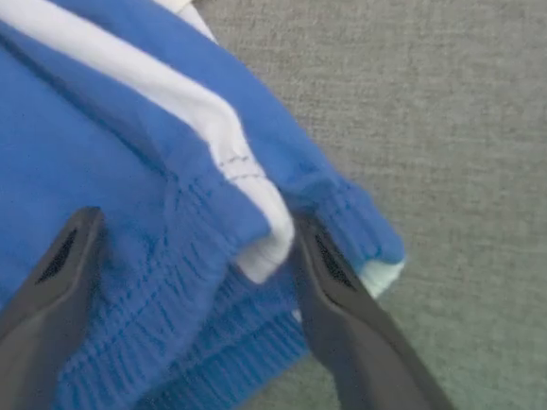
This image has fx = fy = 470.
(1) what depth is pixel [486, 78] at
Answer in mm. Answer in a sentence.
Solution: It's roughly 106 millimetres from the lens.
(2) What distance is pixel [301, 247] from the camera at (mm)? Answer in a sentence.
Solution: I'd say 93 millimetres.
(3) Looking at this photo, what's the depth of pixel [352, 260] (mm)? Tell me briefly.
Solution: Around 98 millimetres.
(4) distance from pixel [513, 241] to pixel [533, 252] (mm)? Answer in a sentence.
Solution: I'd say 4 millimetres.
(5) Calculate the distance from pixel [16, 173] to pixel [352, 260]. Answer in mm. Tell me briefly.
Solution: 84 millimetres or so.
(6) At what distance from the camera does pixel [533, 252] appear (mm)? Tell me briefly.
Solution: Somewhere near 99 millimetres.
